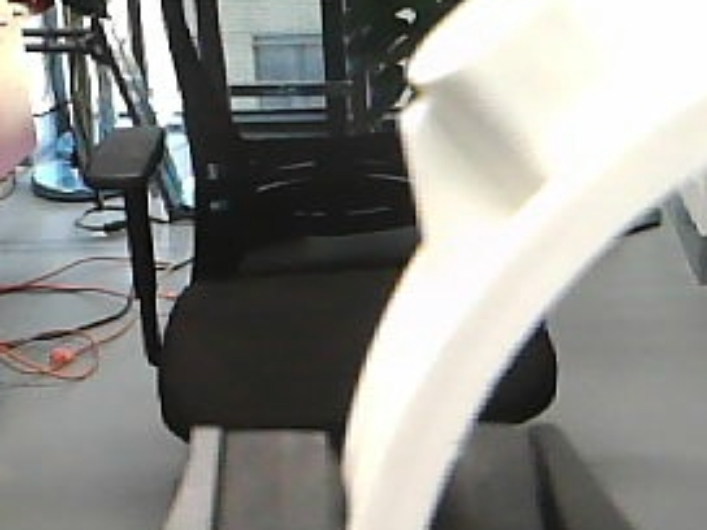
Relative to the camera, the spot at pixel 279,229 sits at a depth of 75.2 in.
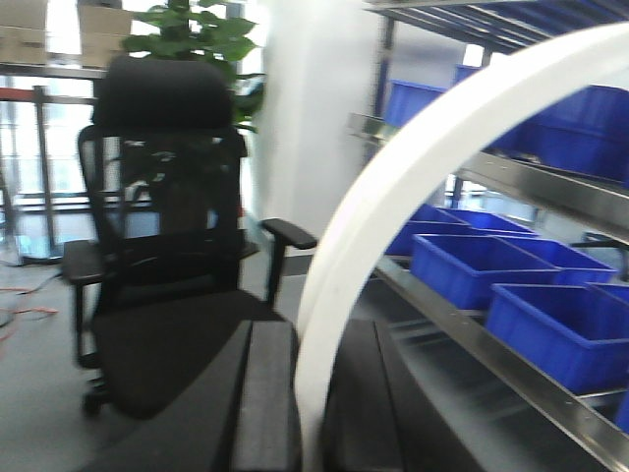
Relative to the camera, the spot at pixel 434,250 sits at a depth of 65.6 in.
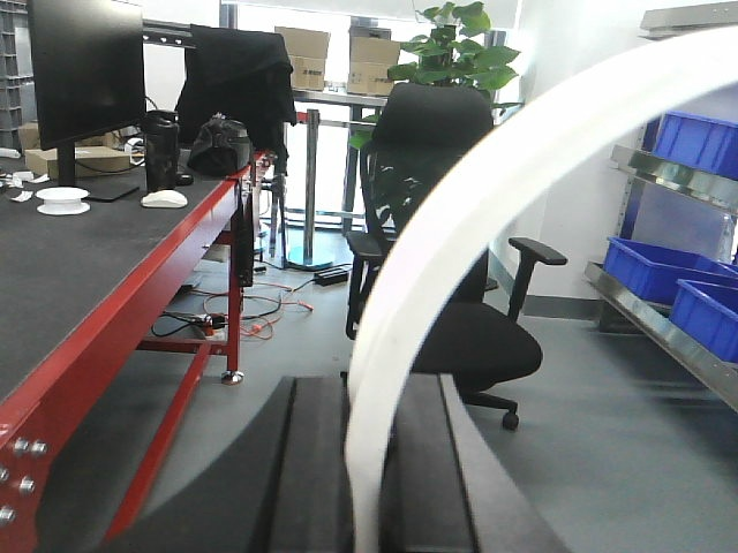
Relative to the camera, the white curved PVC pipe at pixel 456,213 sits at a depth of 3.2 in.
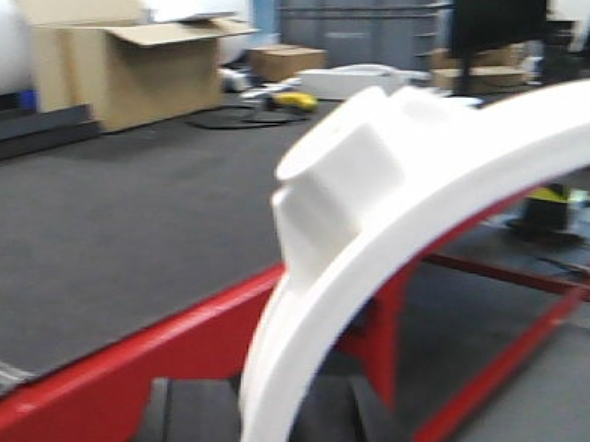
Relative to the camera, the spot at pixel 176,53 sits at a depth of 73.6 in.
